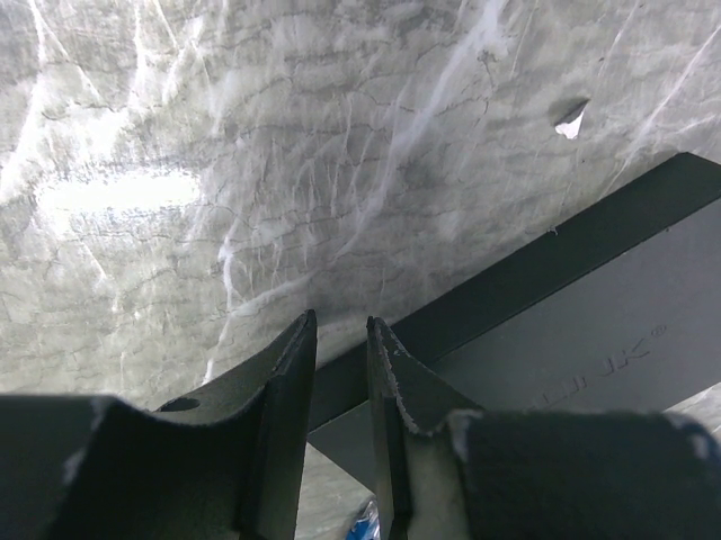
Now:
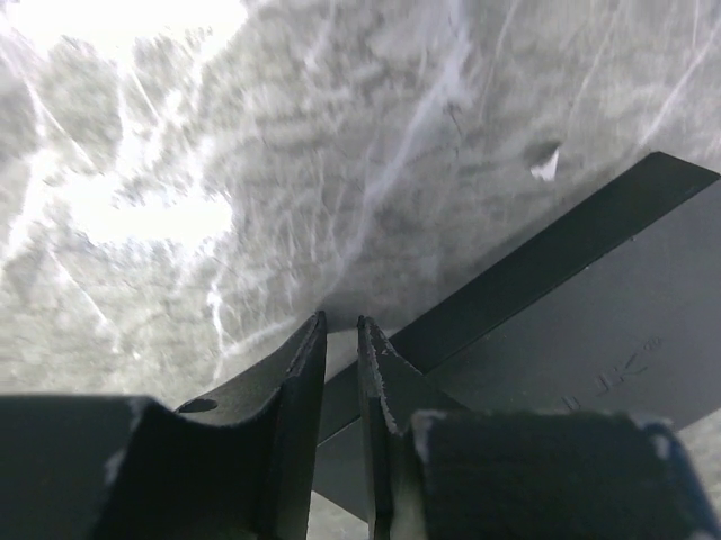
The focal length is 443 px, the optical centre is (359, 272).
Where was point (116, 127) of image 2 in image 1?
[129, 55]
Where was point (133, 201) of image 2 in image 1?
[144, 142]
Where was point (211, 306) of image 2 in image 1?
[221, 262]
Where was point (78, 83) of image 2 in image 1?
[88, 1]
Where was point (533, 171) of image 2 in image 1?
[558, 128]
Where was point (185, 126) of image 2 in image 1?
[206, 58]
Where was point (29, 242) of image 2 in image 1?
[22, 184]
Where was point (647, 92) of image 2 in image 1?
[674, 52]
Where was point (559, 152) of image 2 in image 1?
[585, 109]
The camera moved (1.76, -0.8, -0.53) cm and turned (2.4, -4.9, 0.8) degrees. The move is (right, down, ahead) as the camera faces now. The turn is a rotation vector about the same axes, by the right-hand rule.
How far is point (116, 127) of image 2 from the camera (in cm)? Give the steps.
In image 1: (129, 55)
Lens distortion: small
Corrected for the turn = (129, 55) rotated by (-2.4, 4.9, -0.8) degrees = (176, 88)
Disparity in x = 176 - 116 = 60 px
Pixels from centre = 176 - 359 = -183 px
Depth = (focal length * move right - pixels from centre * move ahead) / disparity = (443 * 1.76 - (-183) * (-0.53)) / 60 = (779.68 - 96.99) / 60 = 682.69 / 60 = 11.4 cm
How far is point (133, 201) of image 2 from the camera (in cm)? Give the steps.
In image 1: (144, 142)
Lens distortion: small
Corrected for the turn = (144, 142) rotated by (-2.4, 4.9, -0.8) degrees = (190, 169)
Disparity in x = 190 - 133 = 57 px
Pixels from centre = 190 - 359 = -169 px
Depth = (focal length * move right - pixels from centre * move ahead) / disparity = (443 * 1.76 - (-169) * (-0.53)) / 57 = (779.68 - 89.57) / 57 = 690.11 / 57 = 12.1 cm
